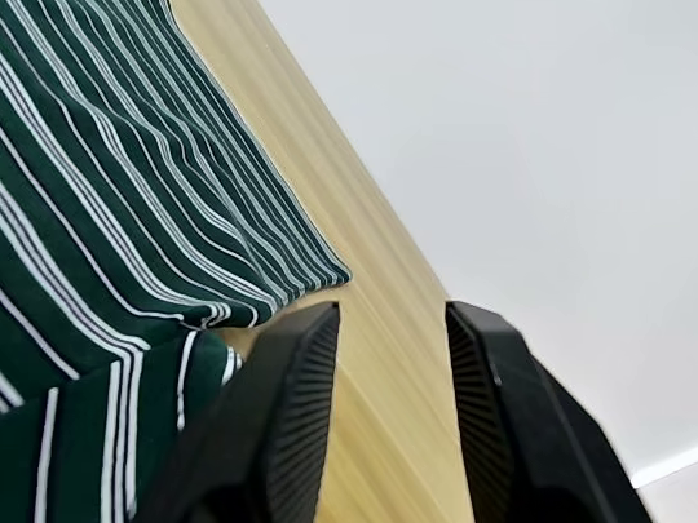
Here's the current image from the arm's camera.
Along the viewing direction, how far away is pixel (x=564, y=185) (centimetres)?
Looks like 61.6 cm.
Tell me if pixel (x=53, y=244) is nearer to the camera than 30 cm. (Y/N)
Y.
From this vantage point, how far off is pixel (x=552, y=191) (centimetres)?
It's about 62.0 cm away.
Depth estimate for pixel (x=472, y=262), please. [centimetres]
That's 66.7 cm.
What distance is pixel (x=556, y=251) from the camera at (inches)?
It's about 25.1 in away.
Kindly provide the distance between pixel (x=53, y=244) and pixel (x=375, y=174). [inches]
roughly 22.2 in
